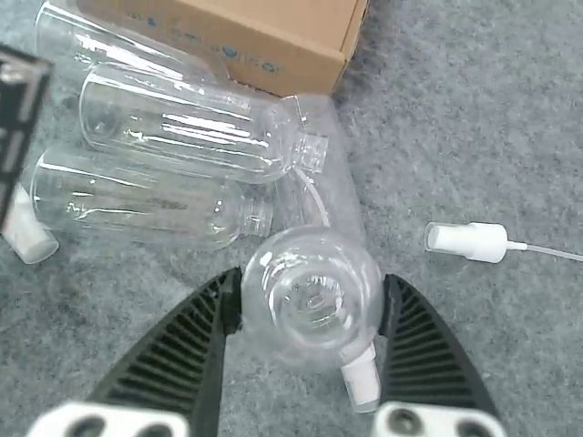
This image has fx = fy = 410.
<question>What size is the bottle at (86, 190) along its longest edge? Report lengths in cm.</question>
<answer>Probably 13.1 cm.</answer>
